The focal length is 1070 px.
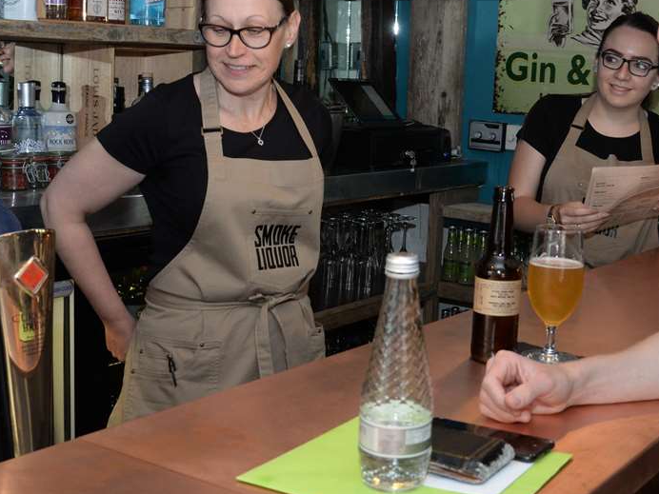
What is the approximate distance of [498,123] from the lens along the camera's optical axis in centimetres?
575

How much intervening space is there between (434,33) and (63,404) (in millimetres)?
3185

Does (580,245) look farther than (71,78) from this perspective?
No

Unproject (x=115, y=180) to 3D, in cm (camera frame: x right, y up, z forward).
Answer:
(-52, 16, 262)

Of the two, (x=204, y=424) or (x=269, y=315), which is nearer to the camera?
(x=204, y=424)

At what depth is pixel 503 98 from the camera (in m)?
5.72

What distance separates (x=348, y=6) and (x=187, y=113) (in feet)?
10.5

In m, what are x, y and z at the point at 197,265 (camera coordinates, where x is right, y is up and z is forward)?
(-0.32, -0.04, 2.61)

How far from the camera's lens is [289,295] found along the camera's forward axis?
2706 millimetres

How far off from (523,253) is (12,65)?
2406 millimetres

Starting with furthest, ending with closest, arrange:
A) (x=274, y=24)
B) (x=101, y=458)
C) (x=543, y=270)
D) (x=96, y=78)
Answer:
(x=96, y=78) → (x=274, y=24) → (x=543, y=270) → (x=101, y=458)

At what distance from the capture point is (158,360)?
8.64 ft

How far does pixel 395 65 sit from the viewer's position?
19.5 ft

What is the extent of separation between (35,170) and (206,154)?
1021 mm

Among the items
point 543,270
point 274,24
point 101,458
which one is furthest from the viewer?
point 274,24

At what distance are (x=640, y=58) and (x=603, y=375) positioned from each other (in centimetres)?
203

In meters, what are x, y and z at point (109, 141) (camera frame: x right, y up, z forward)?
(-0.52, 0.25, 2.58)

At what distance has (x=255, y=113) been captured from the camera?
2.70 m

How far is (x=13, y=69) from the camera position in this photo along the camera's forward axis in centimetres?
378

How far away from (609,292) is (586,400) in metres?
0.90

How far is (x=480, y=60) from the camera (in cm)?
578

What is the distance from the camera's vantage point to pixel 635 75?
3.49 meters

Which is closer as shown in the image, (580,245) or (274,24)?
(580,245)
